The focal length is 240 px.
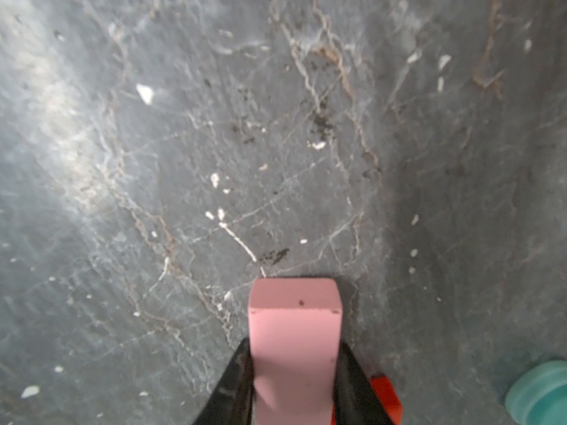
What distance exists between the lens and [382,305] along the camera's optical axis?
10.3 centimetres

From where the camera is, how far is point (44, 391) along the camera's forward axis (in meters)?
0.098

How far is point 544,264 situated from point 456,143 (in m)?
0.078

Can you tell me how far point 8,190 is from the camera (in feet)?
0.240

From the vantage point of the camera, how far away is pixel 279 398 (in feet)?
0.285

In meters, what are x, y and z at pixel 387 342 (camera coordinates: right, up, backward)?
(0.048, -0.056, -0.110)

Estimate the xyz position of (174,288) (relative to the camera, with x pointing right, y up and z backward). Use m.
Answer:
(-0.038, -0.025, -0.089)

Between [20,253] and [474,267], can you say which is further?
[474,267]

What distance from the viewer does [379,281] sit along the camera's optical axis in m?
0.098

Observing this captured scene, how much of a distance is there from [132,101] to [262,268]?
61 millimetres

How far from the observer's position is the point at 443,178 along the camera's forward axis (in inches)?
3.39

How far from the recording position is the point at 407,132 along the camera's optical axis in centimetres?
7.9

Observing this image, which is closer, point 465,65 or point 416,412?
point 465,65

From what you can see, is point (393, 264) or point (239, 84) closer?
point (239, 84)

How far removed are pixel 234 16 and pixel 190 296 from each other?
83 millimetres

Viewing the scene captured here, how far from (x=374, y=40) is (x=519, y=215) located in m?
0.089

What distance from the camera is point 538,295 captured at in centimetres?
11.2

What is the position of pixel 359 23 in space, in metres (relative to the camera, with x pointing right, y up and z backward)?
(0.021, 0.050, -0.068)

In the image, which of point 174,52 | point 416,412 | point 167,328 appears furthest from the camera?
point 416,412

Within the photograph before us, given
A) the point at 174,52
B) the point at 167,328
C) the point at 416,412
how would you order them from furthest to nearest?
the point at 416,412 > the point at 167,328 > the point at 174,52

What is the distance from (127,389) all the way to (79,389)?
1.7 centimetres

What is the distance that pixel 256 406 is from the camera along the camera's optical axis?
0.290ft

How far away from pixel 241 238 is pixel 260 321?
0.026 metres
